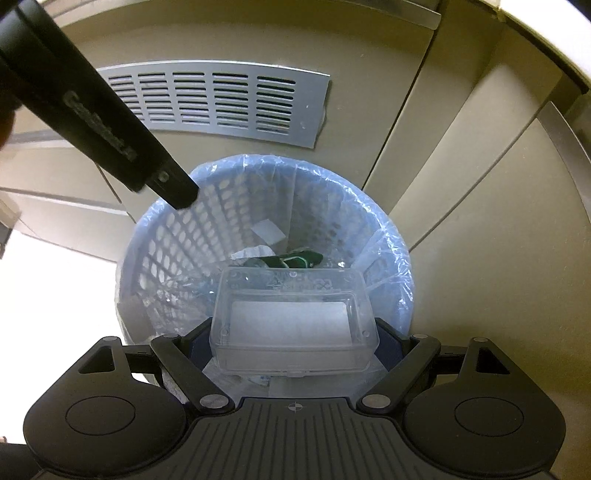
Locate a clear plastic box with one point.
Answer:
(292, 325)

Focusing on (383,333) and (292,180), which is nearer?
(383,333)

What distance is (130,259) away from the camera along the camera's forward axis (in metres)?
0.20

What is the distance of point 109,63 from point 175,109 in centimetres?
8.4

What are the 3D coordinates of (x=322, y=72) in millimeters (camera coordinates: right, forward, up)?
(21, 164, 128)

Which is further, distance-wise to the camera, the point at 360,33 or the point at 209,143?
the point at 209,143

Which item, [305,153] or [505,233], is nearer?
[505,233]

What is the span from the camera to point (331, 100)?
18.5cm

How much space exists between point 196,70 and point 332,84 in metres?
0.11

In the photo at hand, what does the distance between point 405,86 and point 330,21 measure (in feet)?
0.23

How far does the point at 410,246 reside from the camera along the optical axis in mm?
230

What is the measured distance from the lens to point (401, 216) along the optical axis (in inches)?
10.24

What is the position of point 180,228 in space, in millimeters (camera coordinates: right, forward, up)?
(-108, 250, 24)

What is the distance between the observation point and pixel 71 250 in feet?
2.30

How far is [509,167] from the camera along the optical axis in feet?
0.35

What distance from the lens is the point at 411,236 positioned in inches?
9.04

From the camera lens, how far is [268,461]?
0.123ft

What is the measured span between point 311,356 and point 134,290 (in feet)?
0.54
